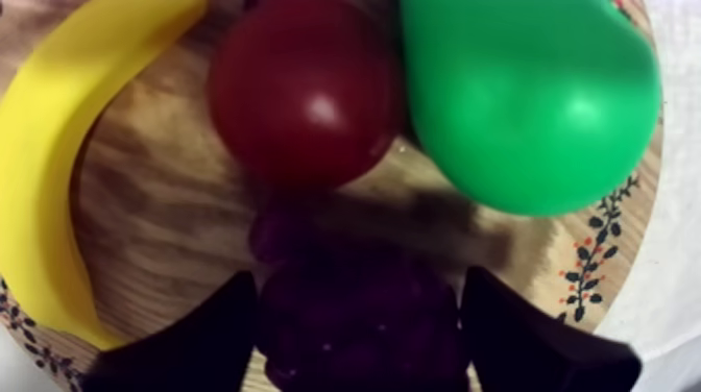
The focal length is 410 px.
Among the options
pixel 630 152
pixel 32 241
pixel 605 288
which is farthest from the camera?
pixel 605 288

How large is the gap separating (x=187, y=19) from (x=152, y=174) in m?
0.06

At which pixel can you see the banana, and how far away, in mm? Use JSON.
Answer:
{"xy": [53, 156], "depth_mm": 98}

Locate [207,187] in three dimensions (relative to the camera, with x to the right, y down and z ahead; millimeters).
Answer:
(-51, -4, 137)

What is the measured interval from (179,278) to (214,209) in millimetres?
36

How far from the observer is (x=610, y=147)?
71 mm

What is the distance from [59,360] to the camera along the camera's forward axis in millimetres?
158

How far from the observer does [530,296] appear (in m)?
0.16

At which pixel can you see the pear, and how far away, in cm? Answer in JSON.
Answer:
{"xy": [521, 93], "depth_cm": 7.1}

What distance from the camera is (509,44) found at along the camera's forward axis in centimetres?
7.0

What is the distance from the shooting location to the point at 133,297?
153mm

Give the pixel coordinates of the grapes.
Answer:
(355,333)

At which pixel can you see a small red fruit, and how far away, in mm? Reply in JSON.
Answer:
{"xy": [301, 93], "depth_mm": 82}

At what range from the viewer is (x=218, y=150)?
0.13 meters

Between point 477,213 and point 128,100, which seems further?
point 477,213

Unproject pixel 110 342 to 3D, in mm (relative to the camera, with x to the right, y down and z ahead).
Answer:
(-107, 64, 148)

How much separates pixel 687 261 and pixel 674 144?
0.261 ft

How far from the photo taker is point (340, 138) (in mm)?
86

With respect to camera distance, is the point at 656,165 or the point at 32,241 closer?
the point at 32,241

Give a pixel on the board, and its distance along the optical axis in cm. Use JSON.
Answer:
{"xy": [156, 209], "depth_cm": 13.9}

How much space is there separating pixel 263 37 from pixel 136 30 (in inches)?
1.60

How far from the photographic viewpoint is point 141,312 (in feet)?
0.51
